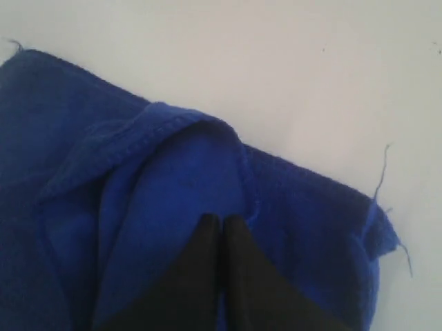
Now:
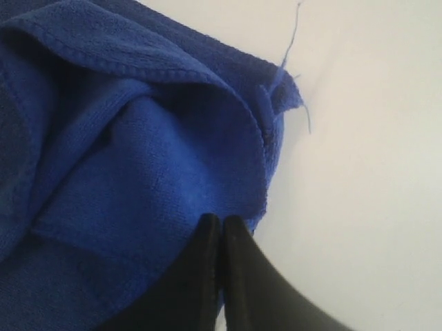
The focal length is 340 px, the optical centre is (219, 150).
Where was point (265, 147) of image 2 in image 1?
[360, 293]
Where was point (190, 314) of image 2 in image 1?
on the gripper
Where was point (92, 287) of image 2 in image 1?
out of view
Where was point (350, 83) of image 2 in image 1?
out of view
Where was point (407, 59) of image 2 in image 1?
out of view
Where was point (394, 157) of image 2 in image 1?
out of view
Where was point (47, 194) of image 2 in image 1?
out of view
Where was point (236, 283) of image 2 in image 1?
on the gripper
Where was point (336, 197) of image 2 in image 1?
out of view
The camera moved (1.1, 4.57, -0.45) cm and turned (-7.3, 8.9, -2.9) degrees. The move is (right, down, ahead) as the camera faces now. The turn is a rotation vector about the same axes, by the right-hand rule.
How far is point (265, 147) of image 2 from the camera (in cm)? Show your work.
In image 1: (360, 293)
Lens distortion: small
With the camera's turn undone = (360, 293) rotated by (7.3, -8.9, 2.9) degrees = (291, 244)
Parallax in y = 244 - 147 = 97 px
Pixels from centre = 244 - 150 = 94 px
Depth = (focal length * move down - pixels from centre * move ahead) / parallax = (340 * 4.57 - 94 * (-0.45)) / 97 = (1553.8 - (-42.3)) / 97 = 1596.1 / 97 = 16.5 cm
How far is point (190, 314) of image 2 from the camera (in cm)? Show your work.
In image 1: it moves with the camera, so can't triangulate
Estimated depth ≈ 6.3 cm
